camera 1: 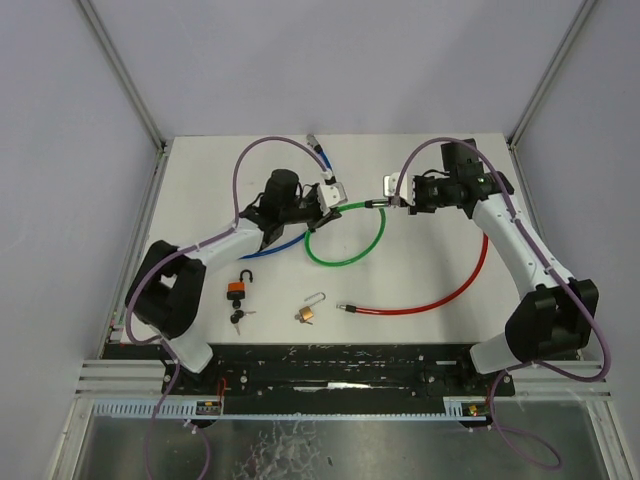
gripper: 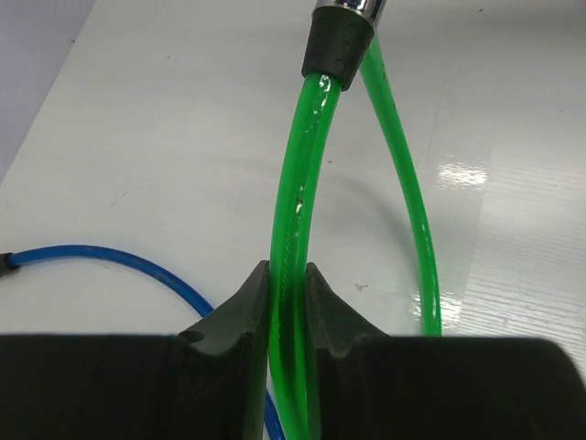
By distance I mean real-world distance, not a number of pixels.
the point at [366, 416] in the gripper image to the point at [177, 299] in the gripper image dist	11.8 inches.
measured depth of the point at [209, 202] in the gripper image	13.2 inches.
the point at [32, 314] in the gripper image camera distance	13.7 inches.
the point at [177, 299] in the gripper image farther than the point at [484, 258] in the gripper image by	2.0 inches.
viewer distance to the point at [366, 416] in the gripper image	1.5 inches.
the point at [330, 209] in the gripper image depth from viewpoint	11.9 inches.
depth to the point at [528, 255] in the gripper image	10.1 inches.
